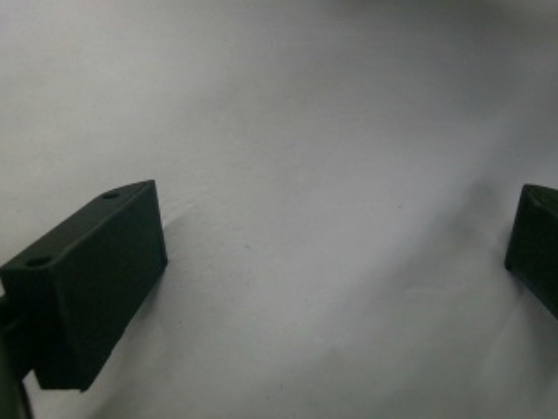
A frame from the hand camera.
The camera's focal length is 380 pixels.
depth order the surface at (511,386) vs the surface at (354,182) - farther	The surface at (354,182).
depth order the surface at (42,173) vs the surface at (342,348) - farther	The surface at (42,173).
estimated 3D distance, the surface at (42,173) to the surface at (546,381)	14.1 centimetres.
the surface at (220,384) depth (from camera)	8.7 centimetres.
